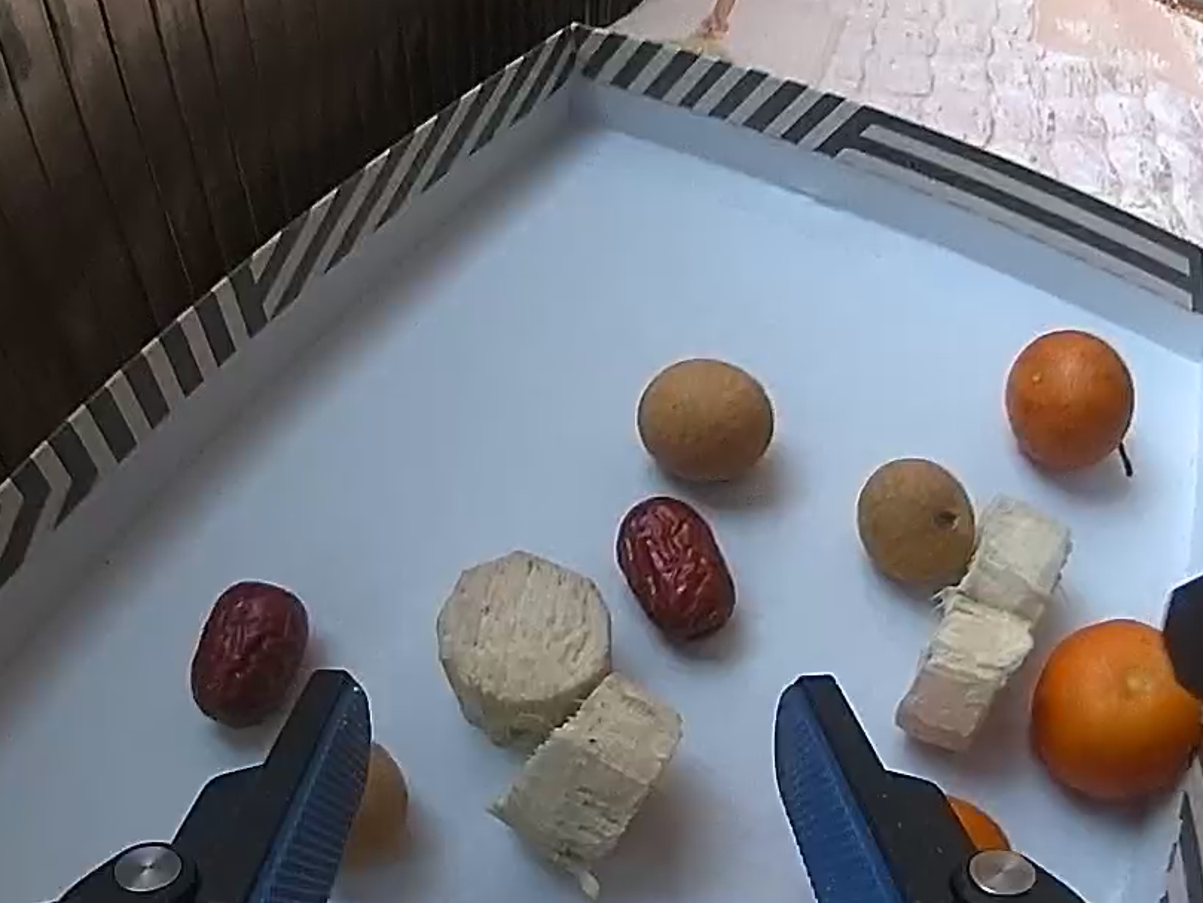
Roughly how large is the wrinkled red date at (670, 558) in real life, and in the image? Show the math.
Physical size ~ 2.8 cm
Edges: (645, 500), (703, 635)
Apparent size = sqrt((703 - 645)**2 + (635 - 500)**2) = 147 px
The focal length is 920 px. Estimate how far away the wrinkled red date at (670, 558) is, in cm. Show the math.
Distance = focal length * physical size / apparent size = 920 * 2.8 / 147 = 17.5 cm
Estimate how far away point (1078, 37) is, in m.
0.384
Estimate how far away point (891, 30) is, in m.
0.365
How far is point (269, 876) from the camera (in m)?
0.078
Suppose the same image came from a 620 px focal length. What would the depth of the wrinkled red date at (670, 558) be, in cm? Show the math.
Distance = focal length * physical size / apparent size = 620 * 2.8 / 147 = 11.8 cm
